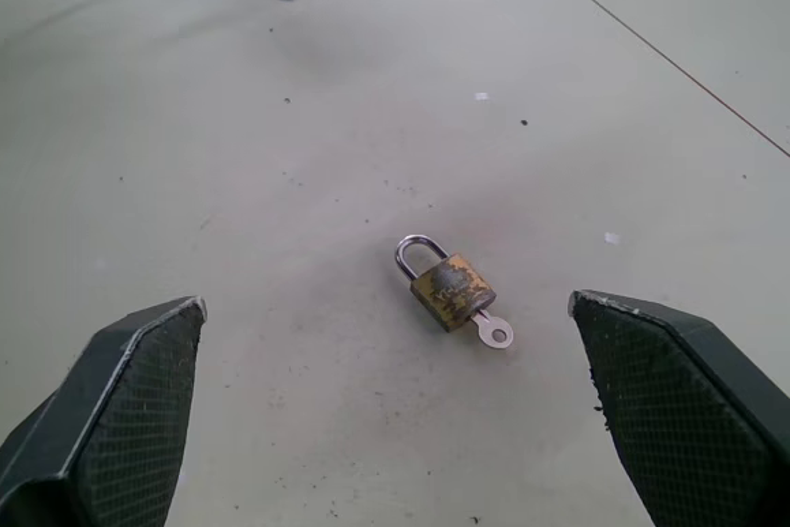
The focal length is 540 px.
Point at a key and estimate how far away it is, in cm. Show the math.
Position in the image: (494, 333)
Edges: (477, 314), (508, 345)
Apparent span = √((508 - 477)² + (345 - 314)²) = 44 px
Physical span ≈ 1.6 cm
Distance = focal length × physical span / apparent span = 540 × 1.6 / 44 = 19.6 cm
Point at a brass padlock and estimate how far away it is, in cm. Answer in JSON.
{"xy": [448, 290], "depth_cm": 20.3}
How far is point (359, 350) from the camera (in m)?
0.204
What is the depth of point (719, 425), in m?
0.063
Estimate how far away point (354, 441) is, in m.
0.186
